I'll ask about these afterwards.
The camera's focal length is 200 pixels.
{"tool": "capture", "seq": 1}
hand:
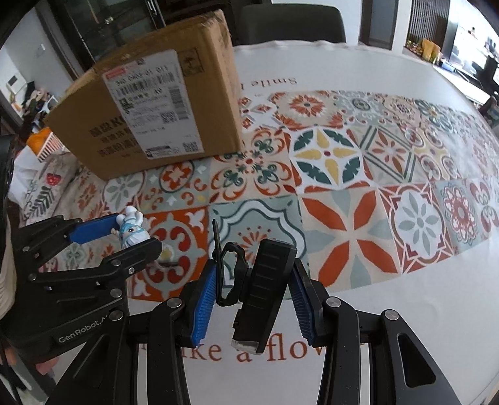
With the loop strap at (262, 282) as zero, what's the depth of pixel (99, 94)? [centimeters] It's 3.3 cm deeper.
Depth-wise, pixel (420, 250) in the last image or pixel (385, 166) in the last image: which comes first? Pixel (420, 250) in the last image, it seems.
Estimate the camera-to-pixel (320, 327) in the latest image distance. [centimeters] Roughly 6.1 cm from the viewpoint.
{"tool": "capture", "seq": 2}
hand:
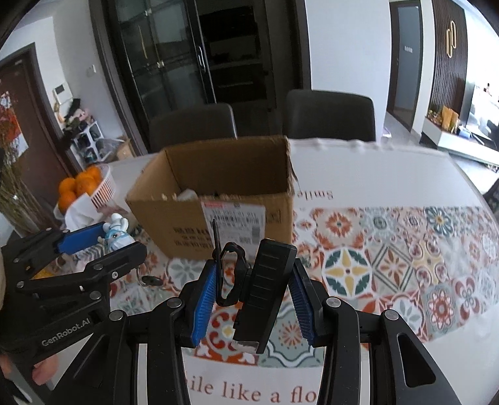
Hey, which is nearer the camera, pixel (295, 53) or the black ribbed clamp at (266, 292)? Going with the black ribbed clamp at (266, 292).
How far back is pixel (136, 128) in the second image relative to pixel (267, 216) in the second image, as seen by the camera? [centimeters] Around 135.3 cm, I think.
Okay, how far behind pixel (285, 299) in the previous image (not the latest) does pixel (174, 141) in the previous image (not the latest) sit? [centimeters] It's 5.2 cm deeper.
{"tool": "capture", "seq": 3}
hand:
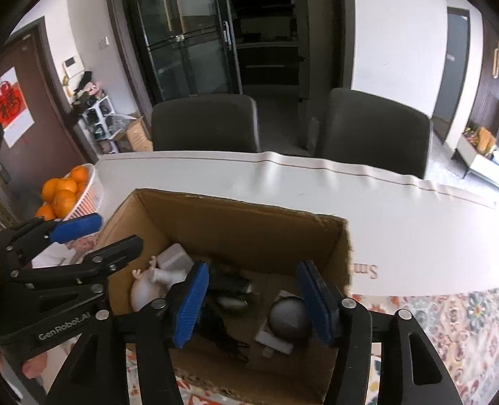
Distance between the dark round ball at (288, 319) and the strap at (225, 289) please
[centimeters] They're about 8.5 cm apart.
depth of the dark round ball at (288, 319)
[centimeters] That's 19.7 cm.
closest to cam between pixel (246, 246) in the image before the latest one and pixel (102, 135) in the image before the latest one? Closer: pixel (246, 246) in the image before the latest one
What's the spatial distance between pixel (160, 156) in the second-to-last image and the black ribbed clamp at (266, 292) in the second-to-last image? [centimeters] ~33.3 cm
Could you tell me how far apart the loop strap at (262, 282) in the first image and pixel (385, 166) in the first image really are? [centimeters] That's roughly 20.6 cm.
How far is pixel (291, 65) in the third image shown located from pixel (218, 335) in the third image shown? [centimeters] approx 322.8 cm
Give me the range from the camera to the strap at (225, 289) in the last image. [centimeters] 23.3 cm from the camera.
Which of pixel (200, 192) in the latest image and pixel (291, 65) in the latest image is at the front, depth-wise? Pretty sure it's pixel (200, 192) in the latest image.
